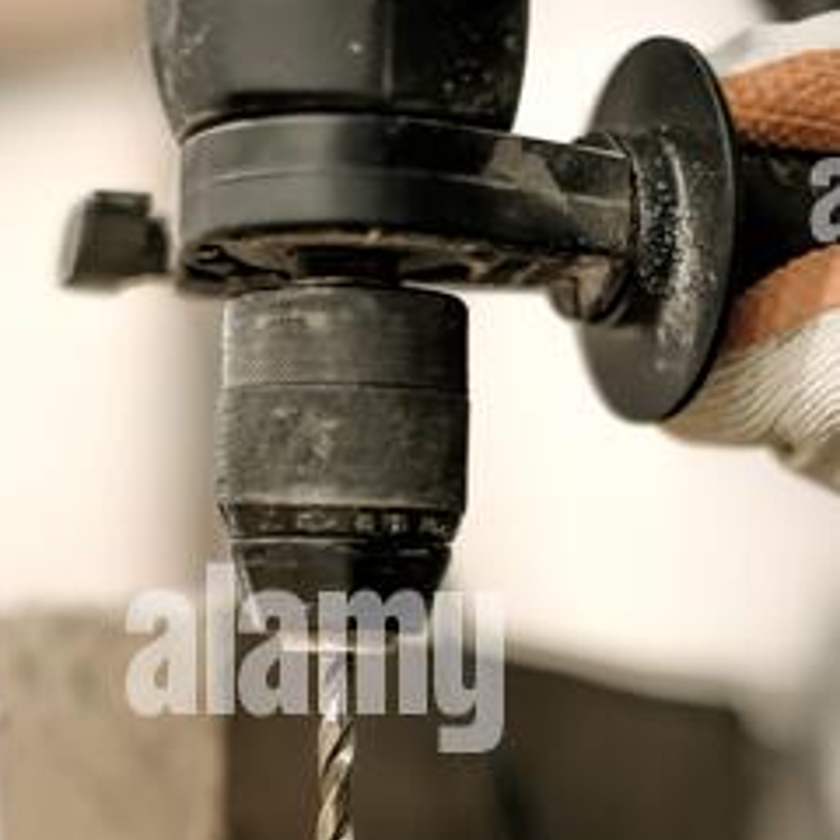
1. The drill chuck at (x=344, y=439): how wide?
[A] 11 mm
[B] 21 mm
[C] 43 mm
C
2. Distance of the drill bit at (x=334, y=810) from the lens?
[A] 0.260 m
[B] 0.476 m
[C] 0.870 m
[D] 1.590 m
B
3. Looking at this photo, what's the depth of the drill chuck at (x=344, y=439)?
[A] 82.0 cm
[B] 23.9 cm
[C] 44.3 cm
C
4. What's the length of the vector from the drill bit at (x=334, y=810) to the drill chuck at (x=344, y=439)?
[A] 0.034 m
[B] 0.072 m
B
